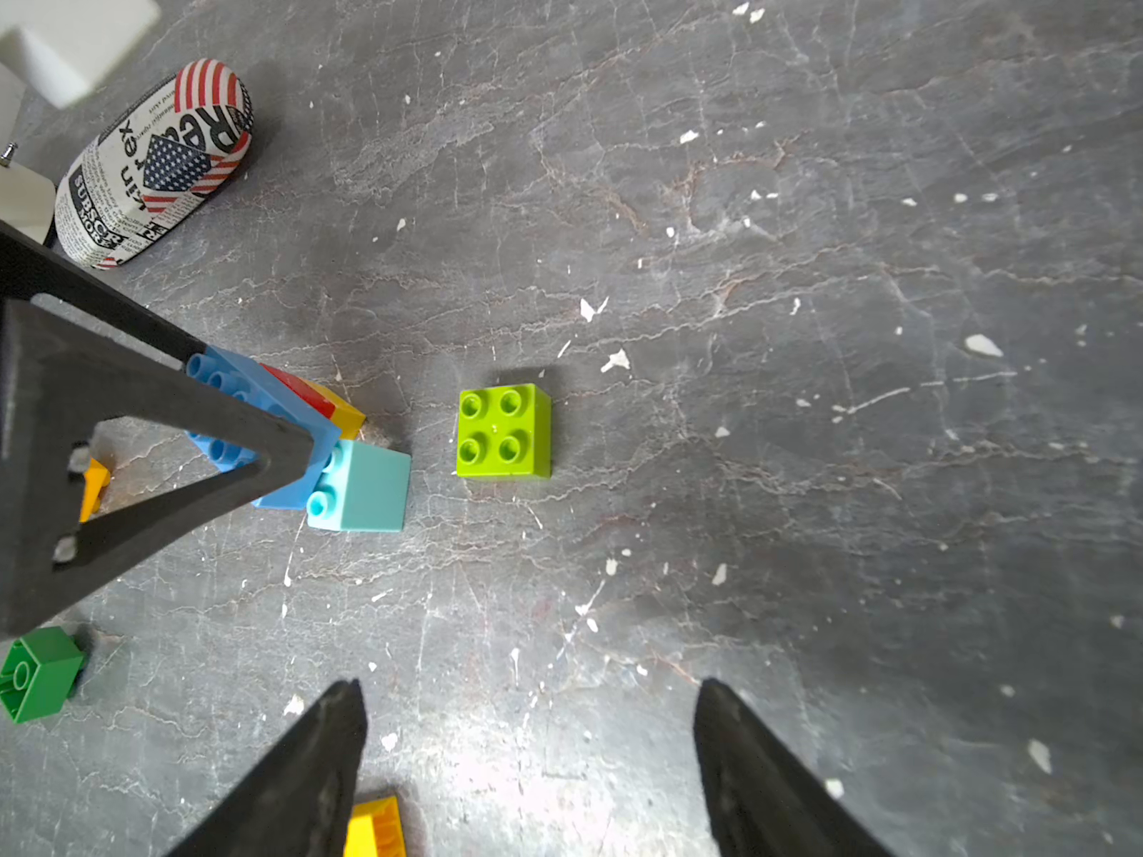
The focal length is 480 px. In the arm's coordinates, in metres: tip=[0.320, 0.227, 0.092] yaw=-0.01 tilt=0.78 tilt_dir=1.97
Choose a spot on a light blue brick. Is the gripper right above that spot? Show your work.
Light blue brick: pixel (357, 501)
Where the gripper would land: (620, 641)
Offset right in the picture ~ -0.093 m
Offset up in the picture ~ 0.044 m
Picture right, in the arm's axes = (cos(yaw), sin(yaw)) = (cos(-0.01), sin(-0.01)) = (1.000, -0.010)
Picture up, in the arm's axes = (-sin(yaw), cos(yaw)) = (0.010, 1.000)
Move = offset right * picture right + offset up * picture up = -0.093 * (1.000, -0.010) + 0.044 * (0.010, 1.000) = (-0.093, 0.045) m
Target = tip + move = (0.320, 0.227) + (-0.093, 0.045) = (0.227, 0.272) m
Length of the move = sqrt((-0.093)**2 + 0.045**2) = 0.103 m
Lined up (within 0.02 m)? 0.103 >= 0.02, so no
